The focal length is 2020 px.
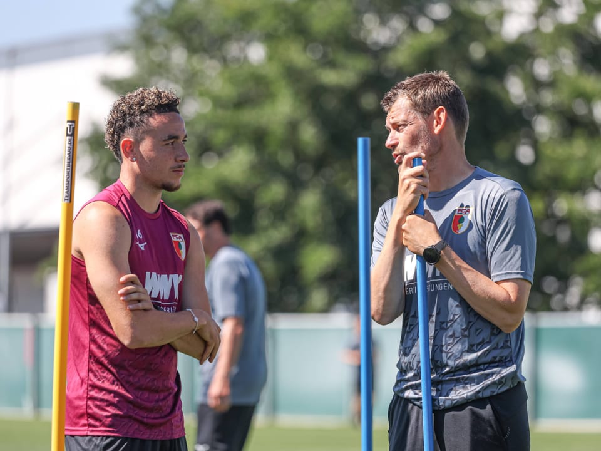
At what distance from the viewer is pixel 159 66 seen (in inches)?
2462

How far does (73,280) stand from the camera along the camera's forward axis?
8.05m

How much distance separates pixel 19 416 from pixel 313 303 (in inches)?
385

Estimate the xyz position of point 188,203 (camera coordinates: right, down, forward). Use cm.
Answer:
(-296, -59, 5334)

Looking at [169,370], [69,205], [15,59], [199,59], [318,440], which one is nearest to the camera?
[69,205]

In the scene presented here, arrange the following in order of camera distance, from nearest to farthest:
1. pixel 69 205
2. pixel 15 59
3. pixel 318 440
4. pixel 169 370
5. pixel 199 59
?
pixel 69 205
pixel 169 370
pixel 318 440
pixel 199 59
pixel 15 59

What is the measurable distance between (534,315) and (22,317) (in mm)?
13659

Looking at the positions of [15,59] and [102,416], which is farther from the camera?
[15,59]

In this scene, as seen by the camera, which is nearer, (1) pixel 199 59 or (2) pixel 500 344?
(2) pixel 500 344

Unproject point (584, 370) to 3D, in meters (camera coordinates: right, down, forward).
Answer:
(5.05, 2.58, 36.00)

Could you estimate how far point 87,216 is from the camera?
7.95 metres

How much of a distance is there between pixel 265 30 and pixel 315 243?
6269mm

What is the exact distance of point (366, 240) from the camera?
7.34 metres

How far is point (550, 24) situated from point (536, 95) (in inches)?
73.6

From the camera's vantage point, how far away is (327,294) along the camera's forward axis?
5150 cm

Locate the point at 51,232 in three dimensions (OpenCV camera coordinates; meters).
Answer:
(-9.57, 0.25, 77.56)

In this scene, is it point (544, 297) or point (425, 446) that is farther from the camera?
point (544, 297)

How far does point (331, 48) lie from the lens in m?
51.3

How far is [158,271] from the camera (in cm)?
814

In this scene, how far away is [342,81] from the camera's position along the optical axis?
4916 centimetres

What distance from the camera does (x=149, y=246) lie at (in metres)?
8.12

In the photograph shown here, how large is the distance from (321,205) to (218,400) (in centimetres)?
3620

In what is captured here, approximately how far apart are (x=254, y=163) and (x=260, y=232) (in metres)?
1.84
